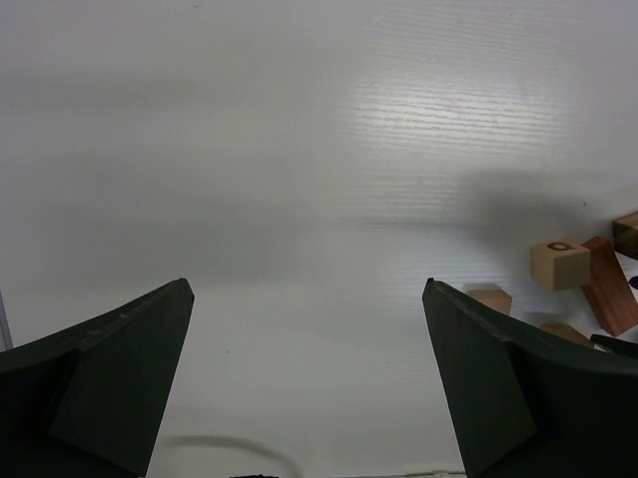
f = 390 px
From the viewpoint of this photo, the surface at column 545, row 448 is 69 mm away.
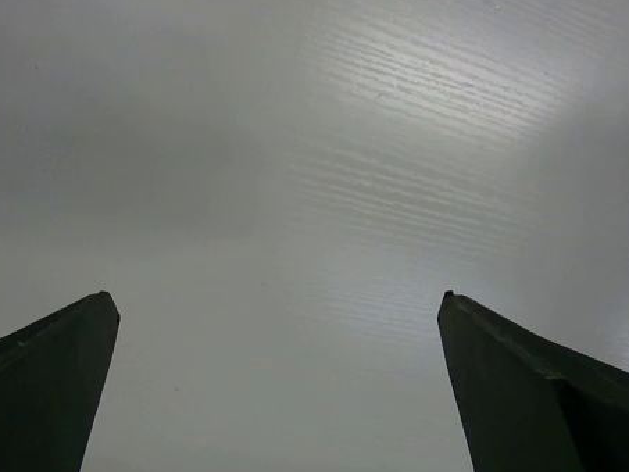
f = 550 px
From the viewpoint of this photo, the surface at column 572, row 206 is 320 mm away.
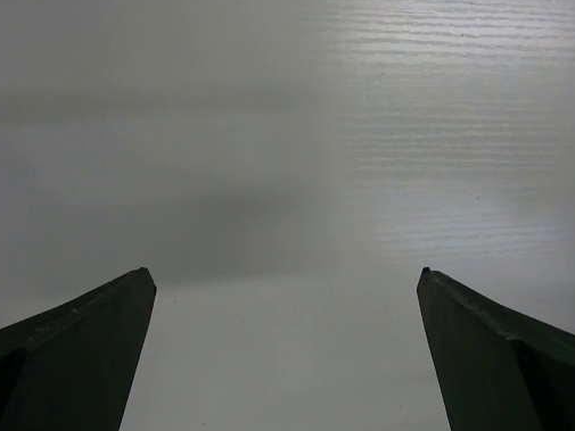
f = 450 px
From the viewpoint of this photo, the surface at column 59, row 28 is 198 mm away.
